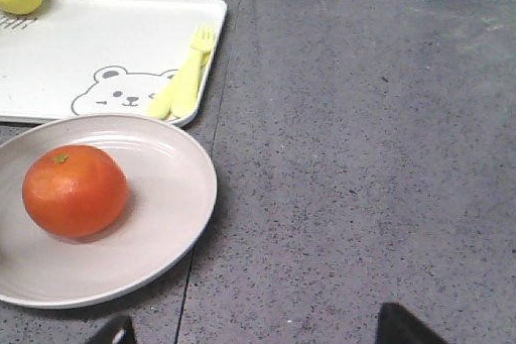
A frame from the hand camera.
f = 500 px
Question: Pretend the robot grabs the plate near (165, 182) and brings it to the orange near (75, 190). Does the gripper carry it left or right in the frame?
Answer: Left

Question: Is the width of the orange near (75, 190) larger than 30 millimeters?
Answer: Yes

